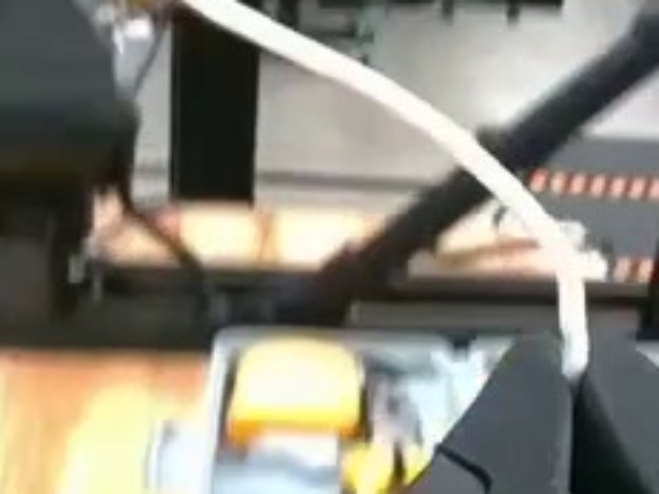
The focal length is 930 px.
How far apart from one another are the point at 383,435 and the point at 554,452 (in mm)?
370

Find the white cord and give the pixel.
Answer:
(563, 261)

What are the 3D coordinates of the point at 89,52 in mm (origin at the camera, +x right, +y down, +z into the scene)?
(-111, -92, 458)

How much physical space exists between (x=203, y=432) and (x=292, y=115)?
8.454ft

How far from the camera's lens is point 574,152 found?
278.7 centimetres

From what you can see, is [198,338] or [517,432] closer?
[517,432]

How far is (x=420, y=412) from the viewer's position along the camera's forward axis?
0.450 meters

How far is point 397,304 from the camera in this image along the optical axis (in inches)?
21.59

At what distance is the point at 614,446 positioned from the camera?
7.4cm

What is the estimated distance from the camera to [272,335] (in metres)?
0.499

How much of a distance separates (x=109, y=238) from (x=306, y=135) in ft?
7.415

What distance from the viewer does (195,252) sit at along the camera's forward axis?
608 millimetres

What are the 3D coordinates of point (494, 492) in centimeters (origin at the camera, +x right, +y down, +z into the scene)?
(1.2, 1.7, 6.5)

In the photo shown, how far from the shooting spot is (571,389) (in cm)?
8.3

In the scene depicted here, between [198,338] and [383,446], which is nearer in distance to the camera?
[383,446]

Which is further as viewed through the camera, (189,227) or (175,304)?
(189,227)

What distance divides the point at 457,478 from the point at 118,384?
0.437 metres

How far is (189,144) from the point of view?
36.30 inches
